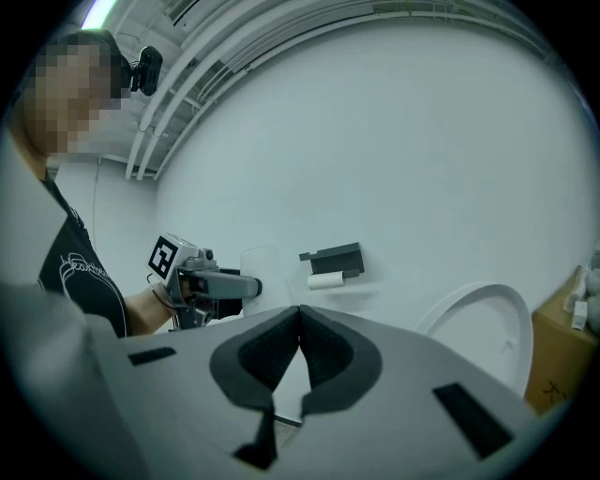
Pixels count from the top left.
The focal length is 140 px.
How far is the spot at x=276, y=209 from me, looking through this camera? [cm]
It's about 55.7 centimetres away.
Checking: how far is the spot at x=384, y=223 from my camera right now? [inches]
Roughly 15.5 inches from the viewpoint.
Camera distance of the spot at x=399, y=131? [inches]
About 14.5 inches from the camera.
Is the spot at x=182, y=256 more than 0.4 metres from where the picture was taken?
No.
